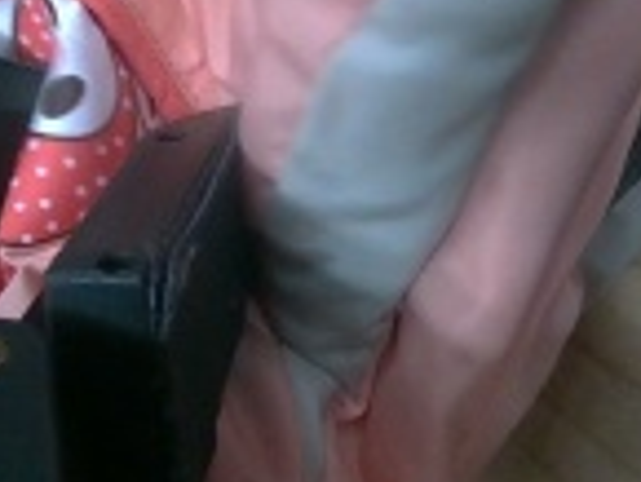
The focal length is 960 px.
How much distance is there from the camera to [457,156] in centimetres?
7.9

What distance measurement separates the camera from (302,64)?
78mm

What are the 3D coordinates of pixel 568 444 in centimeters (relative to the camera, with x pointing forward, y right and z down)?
(13.1, 3.4, 2.7)

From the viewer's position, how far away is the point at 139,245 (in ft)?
0.233

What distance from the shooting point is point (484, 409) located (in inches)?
3.58

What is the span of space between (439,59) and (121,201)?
1.08 inches

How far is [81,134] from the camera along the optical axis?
9.4 centimetres

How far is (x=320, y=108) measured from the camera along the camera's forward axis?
7.8 centimetres

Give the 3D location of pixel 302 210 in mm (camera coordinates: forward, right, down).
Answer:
(84, -1, -3)

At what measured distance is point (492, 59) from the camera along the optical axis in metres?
0.074

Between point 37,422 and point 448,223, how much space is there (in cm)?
3.9

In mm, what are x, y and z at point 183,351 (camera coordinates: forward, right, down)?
(72, -10, 8)

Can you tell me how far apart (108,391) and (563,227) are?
0.041 metres

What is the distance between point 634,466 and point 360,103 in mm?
76

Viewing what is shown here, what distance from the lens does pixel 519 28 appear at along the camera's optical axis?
7.2cm

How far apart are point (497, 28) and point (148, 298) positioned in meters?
0.032

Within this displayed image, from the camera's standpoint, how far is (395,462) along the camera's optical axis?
9.3cm

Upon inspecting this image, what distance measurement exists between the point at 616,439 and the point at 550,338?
4.1cm
